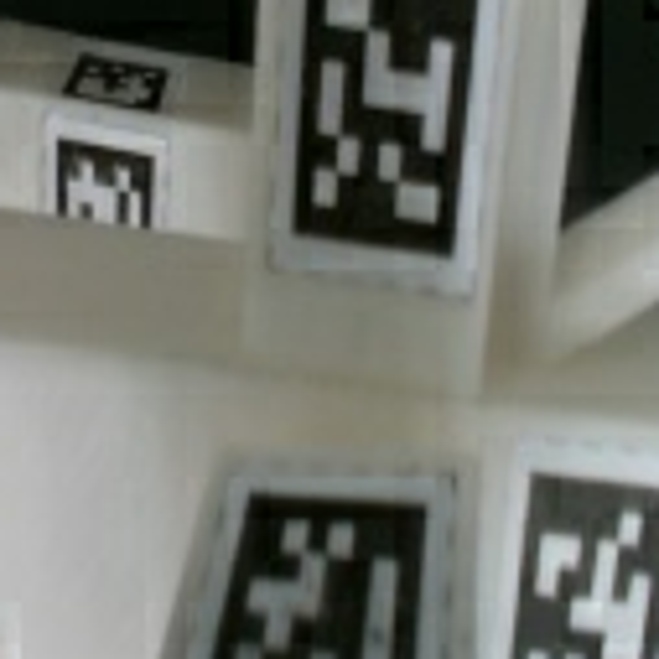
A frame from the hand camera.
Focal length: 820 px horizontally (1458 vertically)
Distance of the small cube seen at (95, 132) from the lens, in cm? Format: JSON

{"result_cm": 16.6}

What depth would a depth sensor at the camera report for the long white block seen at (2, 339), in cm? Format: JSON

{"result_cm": 10.1}

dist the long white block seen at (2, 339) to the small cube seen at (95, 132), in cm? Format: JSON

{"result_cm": 6.9}

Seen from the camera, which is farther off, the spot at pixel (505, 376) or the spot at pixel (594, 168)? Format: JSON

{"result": "spot at pixel (594, 168)"}

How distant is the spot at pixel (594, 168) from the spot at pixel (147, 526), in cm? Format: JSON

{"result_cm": 14.1}

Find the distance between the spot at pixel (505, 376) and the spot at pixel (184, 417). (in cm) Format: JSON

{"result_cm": 4.1}

